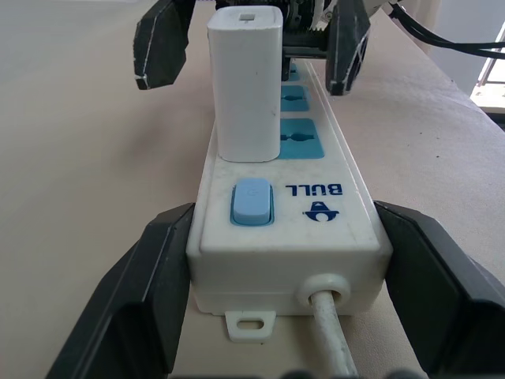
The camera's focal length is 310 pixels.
grip width for the blue switch seen at x=250, y=201 (inches) = 0.5
the blue switch seen at x=250, y=201 z-depth (inches) = 3.7
the white charger seen at x=245, y=82 z distance from camera (inches) = 3.8
